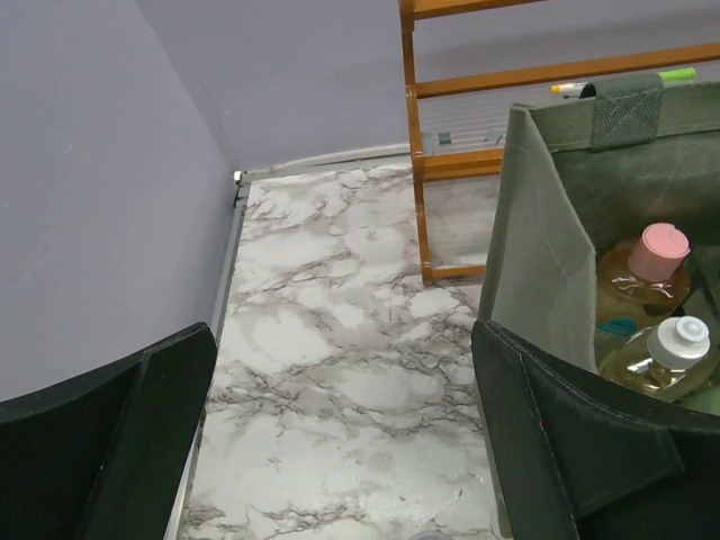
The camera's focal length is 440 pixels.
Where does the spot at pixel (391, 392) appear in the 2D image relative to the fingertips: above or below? Below.
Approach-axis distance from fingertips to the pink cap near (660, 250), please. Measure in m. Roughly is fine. Approx. 0.12 metres.
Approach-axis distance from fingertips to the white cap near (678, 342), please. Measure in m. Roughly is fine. Approx. 0.06 metres.
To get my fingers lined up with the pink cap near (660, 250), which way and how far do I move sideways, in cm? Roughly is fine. 21 centimetres right.
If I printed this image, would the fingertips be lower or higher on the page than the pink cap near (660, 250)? Lower.
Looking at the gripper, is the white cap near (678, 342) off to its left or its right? Right.
